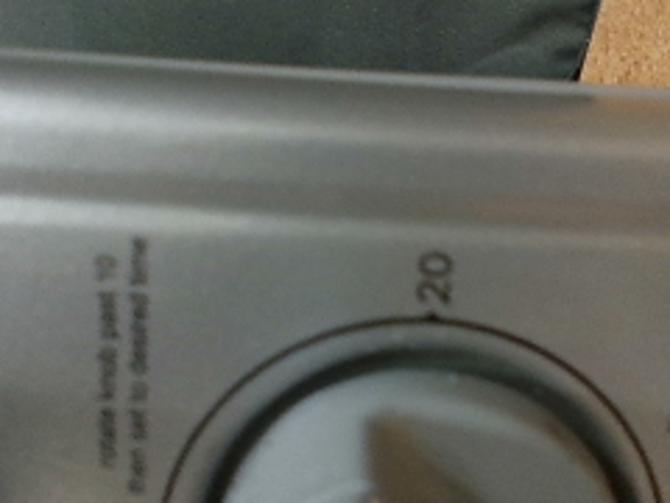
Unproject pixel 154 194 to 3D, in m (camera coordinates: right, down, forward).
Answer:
(-0.014, -0.004, 0.067)

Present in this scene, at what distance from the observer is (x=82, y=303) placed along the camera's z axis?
6.8cm

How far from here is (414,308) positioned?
0.07 m

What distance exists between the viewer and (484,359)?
0.07 m

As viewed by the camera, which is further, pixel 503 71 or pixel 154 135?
pixel 503 71

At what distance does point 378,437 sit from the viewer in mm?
63

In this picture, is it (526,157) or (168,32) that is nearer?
(526,157)

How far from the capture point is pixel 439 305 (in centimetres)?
6.9

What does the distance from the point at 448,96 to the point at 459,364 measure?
0.02 m

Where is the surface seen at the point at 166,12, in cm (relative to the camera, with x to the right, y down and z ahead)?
(-6.5, -9.2, 33.3)

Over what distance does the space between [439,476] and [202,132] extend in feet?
0.10

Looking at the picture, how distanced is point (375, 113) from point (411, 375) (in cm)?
2.1

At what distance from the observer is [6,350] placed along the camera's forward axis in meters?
0.07

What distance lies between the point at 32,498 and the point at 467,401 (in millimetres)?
37

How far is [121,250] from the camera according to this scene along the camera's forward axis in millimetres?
68

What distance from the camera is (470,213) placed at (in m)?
0.07

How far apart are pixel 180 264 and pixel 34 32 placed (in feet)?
1.00

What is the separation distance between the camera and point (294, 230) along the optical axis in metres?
0.07

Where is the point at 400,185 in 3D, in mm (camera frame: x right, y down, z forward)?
(5, -5, 67)

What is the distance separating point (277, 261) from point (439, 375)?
16 mm

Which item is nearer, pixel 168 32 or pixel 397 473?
pixel 397 473
